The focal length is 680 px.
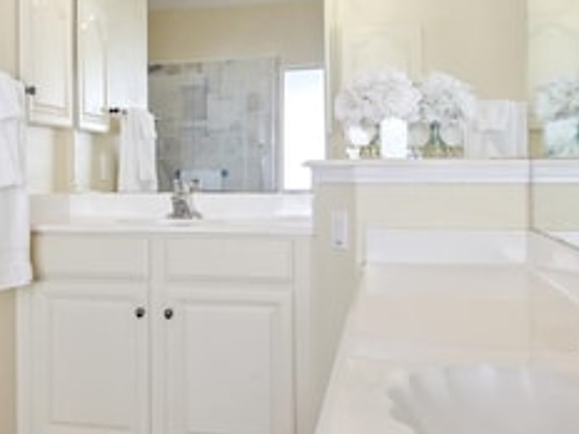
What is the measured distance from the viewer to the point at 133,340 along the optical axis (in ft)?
7.71

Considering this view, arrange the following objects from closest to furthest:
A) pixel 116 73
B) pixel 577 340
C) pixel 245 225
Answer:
1. pixel 577 340
2. pixel 245 225
3. pixel 116 73

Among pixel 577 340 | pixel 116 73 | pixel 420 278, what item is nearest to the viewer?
pixel 577 340

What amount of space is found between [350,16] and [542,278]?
4.06ft

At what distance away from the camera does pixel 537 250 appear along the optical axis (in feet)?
6.16

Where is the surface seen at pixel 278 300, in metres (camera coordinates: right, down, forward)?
(-0.06, 0.27, 2.30)

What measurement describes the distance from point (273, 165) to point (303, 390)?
2.77 feet

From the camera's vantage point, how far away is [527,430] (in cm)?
103

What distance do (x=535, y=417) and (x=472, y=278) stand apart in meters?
0.75

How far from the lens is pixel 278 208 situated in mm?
2682

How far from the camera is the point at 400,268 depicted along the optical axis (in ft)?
6.27

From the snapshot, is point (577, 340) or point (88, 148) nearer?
point (577, 340)

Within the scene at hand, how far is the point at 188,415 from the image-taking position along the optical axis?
2357 mm

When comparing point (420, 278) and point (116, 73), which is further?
point (116, 73)

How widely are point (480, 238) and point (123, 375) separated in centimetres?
126

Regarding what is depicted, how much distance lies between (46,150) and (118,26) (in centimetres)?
61

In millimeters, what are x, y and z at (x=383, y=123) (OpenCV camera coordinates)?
(286, -314, 2283)

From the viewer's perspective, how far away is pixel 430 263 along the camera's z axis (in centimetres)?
197

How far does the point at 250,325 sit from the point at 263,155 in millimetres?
695

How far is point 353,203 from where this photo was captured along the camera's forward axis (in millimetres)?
2058

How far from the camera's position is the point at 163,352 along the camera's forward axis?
234cm

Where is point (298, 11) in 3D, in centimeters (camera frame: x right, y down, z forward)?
(2, -80, 261)
